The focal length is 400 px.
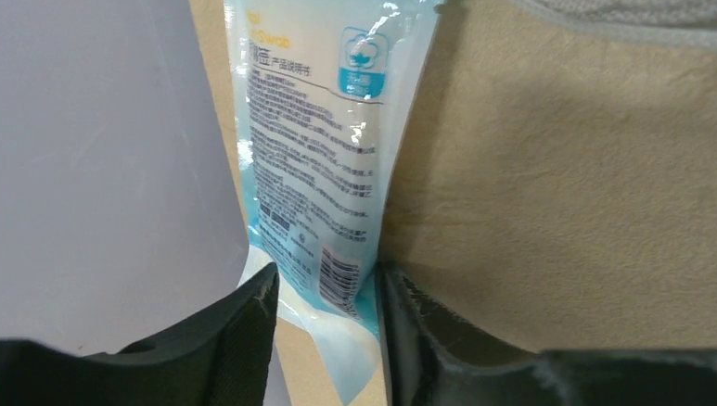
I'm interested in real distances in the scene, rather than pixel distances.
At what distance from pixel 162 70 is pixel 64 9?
44 mm

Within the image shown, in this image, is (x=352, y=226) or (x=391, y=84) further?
(x=352, y=226)

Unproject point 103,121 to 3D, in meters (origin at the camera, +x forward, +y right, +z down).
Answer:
(0.182, -0.118, -0.038)

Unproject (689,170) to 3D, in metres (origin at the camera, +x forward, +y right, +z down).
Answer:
(0.079, 0.066, -0.007)

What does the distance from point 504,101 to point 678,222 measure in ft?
0.15

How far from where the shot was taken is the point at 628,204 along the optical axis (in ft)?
0.29

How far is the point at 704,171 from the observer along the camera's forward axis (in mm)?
78

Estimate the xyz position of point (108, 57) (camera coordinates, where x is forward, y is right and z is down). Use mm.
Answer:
(178, -113, -65)

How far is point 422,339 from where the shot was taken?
8.0 centimetres

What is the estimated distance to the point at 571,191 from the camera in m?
0.10

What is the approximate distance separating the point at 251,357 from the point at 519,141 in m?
0.08

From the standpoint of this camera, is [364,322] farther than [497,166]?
Yes

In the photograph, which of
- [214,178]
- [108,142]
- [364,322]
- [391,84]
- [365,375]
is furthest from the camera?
[214,178]

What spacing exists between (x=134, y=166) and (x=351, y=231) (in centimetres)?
13.4

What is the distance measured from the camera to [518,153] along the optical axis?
0.10 metres

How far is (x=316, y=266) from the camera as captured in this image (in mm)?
142

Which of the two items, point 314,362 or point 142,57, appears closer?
point 142,57

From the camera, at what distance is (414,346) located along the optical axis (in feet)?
0.26

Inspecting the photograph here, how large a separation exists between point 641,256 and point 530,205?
27 mm

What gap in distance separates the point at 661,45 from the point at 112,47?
0.20 metres

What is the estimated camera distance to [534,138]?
0.318ft

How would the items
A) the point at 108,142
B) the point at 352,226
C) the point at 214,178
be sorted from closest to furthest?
the point at 352,226, the point at 108,142, the point at 214,178

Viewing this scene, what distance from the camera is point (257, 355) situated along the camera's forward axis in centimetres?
9.7
